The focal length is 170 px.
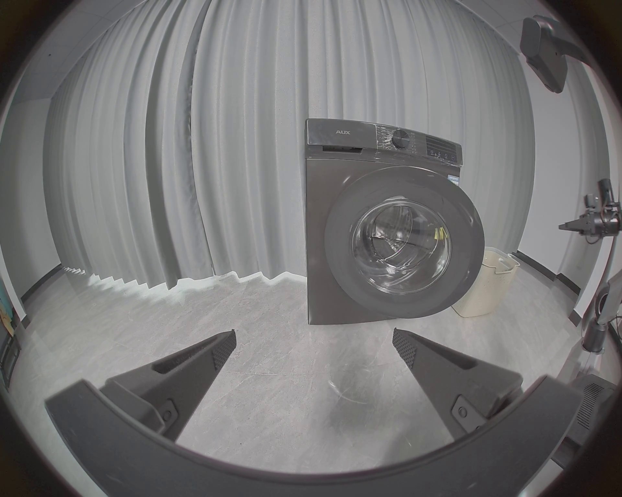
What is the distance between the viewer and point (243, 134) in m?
0.85

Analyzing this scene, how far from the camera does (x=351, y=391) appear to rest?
0.48 meters

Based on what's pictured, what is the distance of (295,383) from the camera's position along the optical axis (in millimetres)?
520

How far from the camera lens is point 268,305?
0.91 meters

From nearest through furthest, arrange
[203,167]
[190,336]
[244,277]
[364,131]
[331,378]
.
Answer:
[364,131], [331,378], [190,336], [203,167], [244,277]

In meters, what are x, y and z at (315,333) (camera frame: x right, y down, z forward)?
(0.031, 0.403, 0.745)

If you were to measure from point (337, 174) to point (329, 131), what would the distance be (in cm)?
13.5

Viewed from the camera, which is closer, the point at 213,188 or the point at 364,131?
the point at 364,131

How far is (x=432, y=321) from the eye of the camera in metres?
0.74

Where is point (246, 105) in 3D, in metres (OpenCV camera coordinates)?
(-0.360, -0.821, 0.754)

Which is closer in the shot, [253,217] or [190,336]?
[190,336]

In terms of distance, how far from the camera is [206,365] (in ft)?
0.21

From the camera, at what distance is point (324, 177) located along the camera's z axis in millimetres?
499

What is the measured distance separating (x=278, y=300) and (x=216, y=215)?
0.68m

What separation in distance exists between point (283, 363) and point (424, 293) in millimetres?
584

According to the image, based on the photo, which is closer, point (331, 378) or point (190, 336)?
point (331, 378)

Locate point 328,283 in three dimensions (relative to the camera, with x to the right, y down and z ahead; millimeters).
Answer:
(78, 141, 662)

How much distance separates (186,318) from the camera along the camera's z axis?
2.527 ft

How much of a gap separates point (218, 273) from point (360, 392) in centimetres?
112.8

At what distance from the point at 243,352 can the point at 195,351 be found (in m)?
0.73

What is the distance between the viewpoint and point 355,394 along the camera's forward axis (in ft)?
1.54

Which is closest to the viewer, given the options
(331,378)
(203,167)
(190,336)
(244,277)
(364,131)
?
(364,131)

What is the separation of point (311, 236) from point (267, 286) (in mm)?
647
